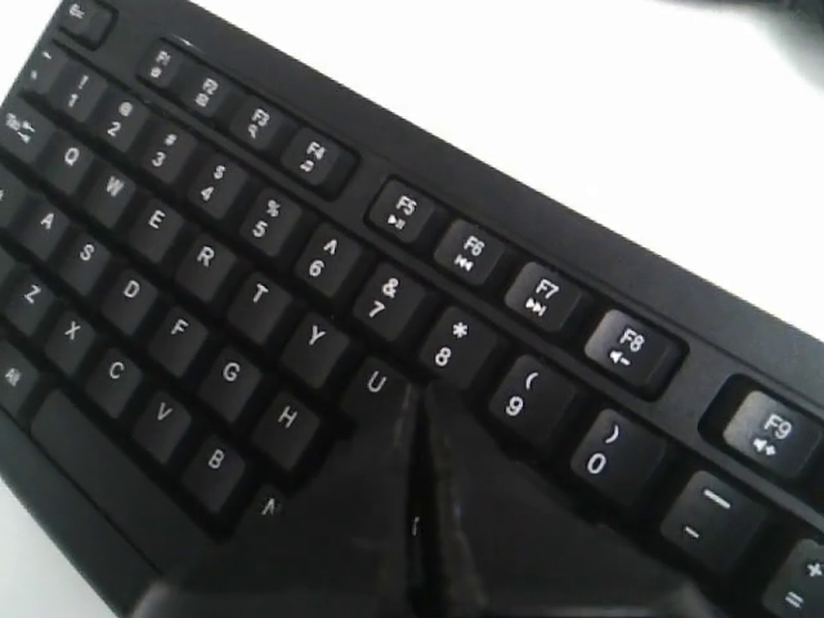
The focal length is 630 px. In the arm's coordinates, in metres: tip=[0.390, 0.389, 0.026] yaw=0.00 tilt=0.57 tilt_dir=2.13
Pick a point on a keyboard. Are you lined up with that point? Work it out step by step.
Keyboard: at (247, 256)
Where the gripper would land: (440, 450)
Offset right in the picture ~ -0.052 m
Offset up in the picture ~ 0.044 m
Picture right, in the arm's axes = (cos(yaw), sin(yaw)) = (cos(0.00), sin(0.00)) = (1.000, 0.000)
Picture up, in the arm's axes = (-sin(yaw), cos(yaw)) = (0.000, 1.000)
Move = offset right * picture right + offset up * picture up = -0.052 * (1.000, 0.000) + 0.044 * (0.000, 1.000) = (-0.052, 0.044) m
Target = tip + move = (0.390, 0.389) + (-0.052, 0.044) = (0.338, 0.433) m
Length of the move = sqrt((-0.052)**2 + 0.044**2) = 0.068 m
Lined up (within 0.02 m)? 0.068 >= 0.02, so no
